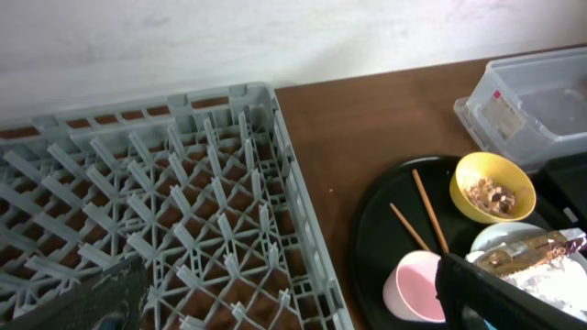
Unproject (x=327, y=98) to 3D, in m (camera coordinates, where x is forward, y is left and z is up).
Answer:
(0.615, -0.070, 0.139)

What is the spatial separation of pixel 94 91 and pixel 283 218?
405mm

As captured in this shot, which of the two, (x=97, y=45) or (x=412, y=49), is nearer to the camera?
(x=97, y=45)

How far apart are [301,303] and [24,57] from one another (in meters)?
0.54

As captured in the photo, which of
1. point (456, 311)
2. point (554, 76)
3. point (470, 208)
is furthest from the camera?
point (554, 76)

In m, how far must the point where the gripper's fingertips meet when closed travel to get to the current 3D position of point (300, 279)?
0.33

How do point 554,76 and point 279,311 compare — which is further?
point 554,76

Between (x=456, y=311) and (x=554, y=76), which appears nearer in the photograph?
(x=456, y=311)

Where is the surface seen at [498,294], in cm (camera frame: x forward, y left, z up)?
(6.8, -4.7, -3.0)

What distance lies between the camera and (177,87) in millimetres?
561

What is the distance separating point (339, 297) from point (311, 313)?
8.7 centimetres

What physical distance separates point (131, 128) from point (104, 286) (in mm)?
467

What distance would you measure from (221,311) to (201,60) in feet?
1.34

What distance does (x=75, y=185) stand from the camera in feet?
1.53

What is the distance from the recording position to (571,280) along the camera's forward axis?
41.3 centimetres

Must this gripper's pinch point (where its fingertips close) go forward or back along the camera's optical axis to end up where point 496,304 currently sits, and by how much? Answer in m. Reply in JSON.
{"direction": "back", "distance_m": 0.027}

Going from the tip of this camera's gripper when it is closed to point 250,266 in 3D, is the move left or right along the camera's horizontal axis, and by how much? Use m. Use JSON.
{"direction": "left", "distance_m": 0.059}

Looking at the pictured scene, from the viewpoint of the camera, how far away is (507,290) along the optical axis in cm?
6.8

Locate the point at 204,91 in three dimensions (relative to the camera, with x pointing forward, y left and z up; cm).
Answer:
(47.3, 14.2, 11.9)

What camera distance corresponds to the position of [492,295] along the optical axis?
0.07 meters

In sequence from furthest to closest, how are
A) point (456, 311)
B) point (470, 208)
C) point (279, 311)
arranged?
1. point (470, 208)
2. point (279, 311)
3. point (456, 311)

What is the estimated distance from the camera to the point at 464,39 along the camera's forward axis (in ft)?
2.14

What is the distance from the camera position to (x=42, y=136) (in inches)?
17.69

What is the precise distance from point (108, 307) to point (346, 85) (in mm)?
621

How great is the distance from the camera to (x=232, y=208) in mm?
454

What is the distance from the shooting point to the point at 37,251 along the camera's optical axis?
0.40 meters

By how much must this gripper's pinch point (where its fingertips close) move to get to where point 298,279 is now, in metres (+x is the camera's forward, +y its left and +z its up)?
(0.308, -0.007, -0.120)
